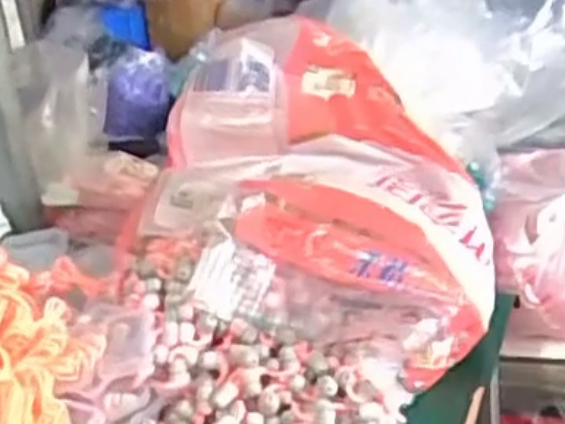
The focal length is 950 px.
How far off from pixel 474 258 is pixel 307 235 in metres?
0.138

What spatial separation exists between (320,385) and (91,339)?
154 mm

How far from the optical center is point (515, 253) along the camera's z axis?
81.9cm

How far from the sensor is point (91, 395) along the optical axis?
0.622 m

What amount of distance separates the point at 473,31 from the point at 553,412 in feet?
1.481

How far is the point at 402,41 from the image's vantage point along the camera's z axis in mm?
1007

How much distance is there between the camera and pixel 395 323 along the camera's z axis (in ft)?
2.039

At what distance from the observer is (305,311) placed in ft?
2.190

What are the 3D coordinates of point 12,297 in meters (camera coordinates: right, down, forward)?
(-0.182, 0.058, 0.651)

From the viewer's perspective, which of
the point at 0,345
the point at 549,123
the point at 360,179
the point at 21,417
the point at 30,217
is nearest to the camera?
the point at 21,417

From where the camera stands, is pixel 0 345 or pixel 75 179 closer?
pixel 0 345

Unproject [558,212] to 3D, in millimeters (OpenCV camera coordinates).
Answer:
(240, 0, 817)

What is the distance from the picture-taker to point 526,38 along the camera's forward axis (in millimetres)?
1065

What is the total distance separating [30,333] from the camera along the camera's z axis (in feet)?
2.106

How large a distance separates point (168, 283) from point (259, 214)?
81 millimetres

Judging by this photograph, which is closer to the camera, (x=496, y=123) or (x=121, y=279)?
(x=121, y=279)

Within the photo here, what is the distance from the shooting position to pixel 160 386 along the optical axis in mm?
636

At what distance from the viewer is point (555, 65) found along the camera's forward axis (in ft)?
3.520

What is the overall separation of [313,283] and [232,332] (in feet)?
0.214

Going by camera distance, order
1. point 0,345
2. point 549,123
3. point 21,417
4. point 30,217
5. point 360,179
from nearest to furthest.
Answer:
point 21,417 → point 0,345 → point 360,179 → point 30,217 → point 549,123

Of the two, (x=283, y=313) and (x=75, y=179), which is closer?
(x=283, y=313)

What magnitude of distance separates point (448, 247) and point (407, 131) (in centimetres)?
11.6

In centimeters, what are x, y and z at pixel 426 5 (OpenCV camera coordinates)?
(16.8, -24.2, 110.5)
